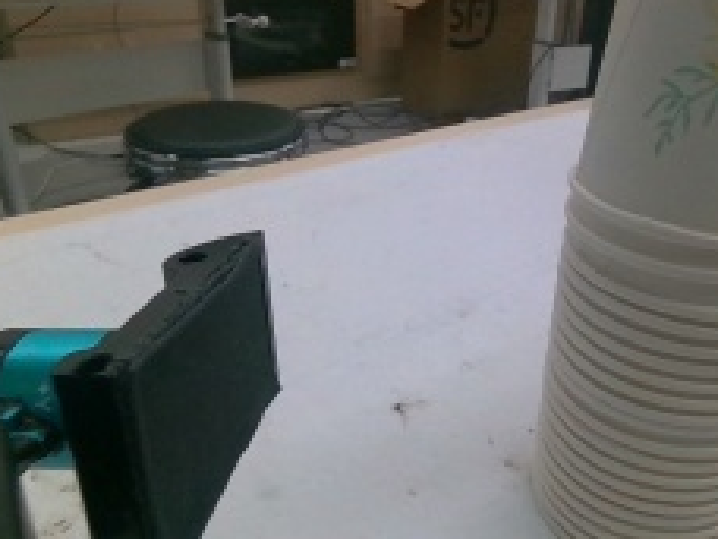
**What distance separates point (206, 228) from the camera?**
42 cm

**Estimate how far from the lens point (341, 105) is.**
293 cm

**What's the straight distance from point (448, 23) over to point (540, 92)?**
47 cm

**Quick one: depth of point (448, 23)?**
251 cm

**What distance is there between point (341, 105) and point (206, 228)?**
260 cm

